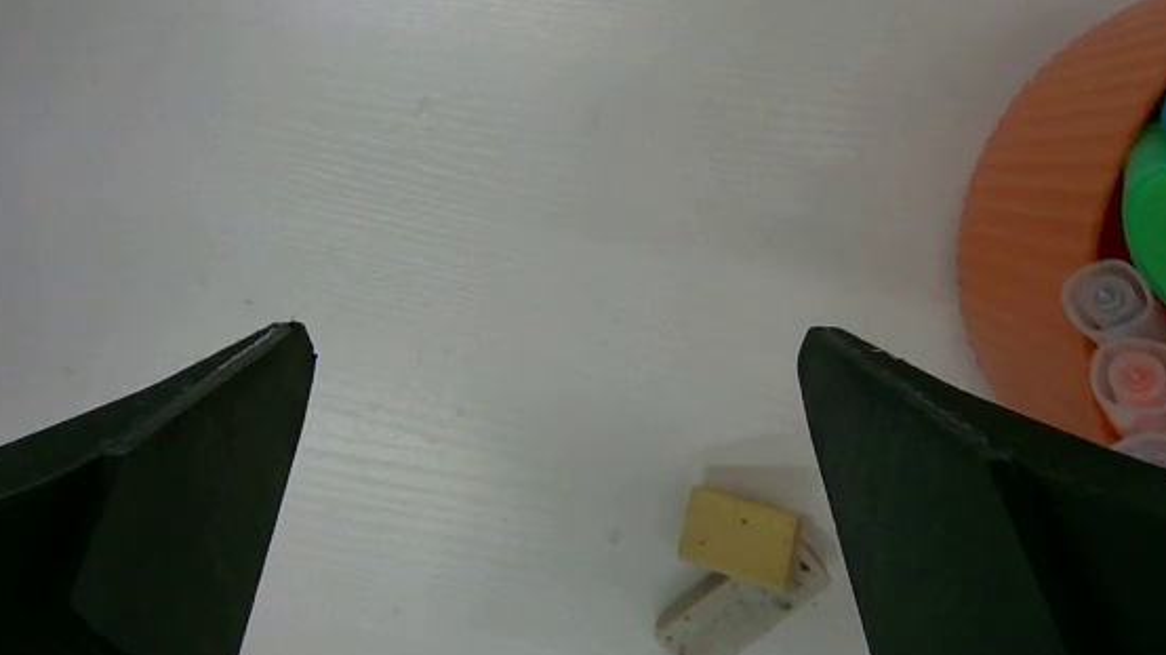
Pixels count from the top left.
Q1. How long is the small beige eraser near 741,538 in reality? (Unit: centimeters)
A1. 3.2 cm

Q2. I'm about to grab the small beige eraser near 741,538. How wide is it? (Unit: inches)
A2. 0.9 in

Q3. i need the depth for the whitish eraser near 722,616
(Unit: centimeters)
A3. 24.8 cm

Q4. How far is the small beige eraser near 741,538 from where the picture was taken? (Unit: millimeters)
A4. 238 mm

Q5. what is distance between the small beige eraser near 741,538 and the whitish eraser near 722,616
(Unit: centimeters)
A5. 2.9 cm

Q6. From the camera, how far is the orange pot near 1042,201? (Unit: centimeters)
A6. 17.3 cm

